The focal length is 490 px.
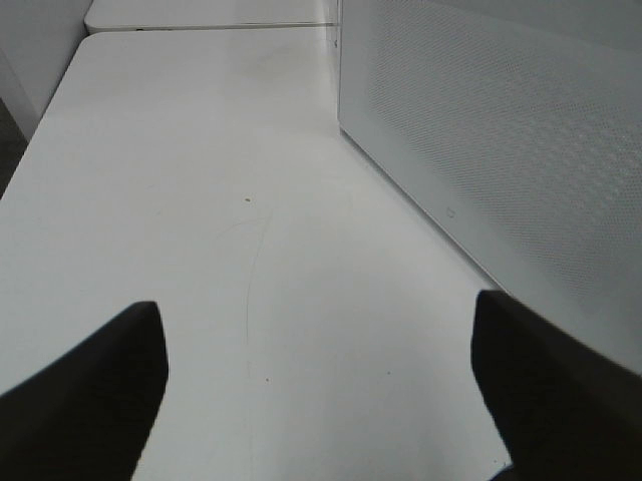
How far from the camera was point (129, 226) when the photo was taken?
1.568 ft

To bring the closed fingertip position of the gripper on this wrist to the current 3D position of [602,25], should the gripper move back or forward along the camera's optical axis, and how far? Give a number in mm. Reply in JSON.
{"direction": "forward", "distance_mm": 132}

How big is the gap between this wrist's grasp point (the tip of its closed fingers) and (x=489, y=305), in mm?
41

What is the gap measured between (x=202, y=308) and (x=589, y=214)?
29.8 cm

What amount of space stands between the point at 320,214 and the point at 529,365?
394mm

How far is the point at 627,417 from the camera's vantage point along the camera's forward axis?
68mm

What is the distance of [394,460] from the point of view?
13.35 inches

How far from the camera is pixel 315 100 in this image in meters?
0.604

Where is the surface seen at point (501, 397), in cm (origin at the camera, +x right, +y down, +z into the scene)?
(3.9, 3.8, 10.7)

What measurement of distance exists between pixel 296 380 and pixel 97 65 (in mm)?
511

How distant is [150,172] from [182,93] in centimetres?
14.1

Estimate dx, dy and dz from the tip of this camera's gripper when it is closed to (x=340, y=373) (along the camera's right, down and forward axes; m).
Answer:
(0.016, 0.087, 0.259)

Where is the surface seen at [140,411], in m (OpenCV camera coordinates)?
(-0.038, 0.041, 0.106)

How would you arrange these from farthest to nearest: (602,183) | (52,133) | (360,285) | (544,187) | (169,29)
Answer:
(169,29) > (52,133) > (360,285) > (544,187) > (602,183)

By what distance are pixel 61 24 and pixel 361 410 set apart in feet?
1.993

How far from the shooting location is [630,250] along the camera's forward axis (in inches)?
11.48

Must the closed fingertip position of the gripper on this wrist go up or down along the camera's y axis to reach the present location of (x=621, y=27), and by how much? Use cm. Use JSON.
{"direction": "up", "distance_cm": 12.5}

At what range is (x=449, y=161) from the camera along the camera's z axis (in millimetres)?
408

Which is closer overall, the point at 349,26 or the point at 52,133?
the point at 349,26

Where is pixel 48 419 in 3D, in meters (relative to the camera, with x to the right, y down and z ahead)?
(-0.039, 0.029, 0.073)

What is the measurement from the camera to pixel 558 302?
0.364 m

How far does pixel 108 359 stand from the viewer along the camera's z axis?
92 millimetres

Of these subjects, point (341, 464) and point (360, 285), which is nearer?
point (341, 464)

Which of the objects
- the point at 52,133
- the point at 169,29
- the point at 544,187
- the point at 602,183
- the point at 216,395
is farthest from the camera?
the point at 169,29

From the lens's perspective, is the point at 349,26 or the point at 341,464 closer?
the point at 341,464

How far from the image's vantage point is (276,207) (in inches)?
19.36

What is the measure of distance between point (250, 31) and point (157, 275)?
41.9 cm
